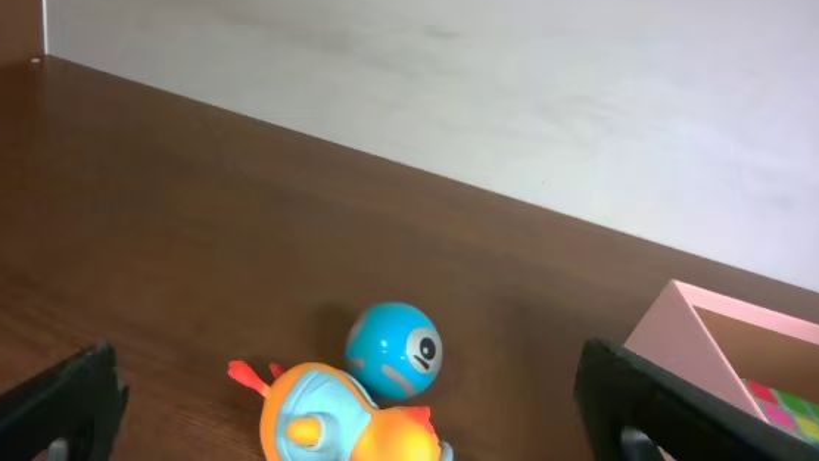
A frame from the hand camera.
The orange-and-blue duck toy sits 5.8 in from the gripper's fingertips.
The axial distance from the jaws to the blue ball is 5.5 in.
The off-center distance of the blue ball from the gripper centerline is 0.9 in to the right.
Measured sideways from the fingers, the position of the eye near x=423, y=343 is 1.6 in to the right.
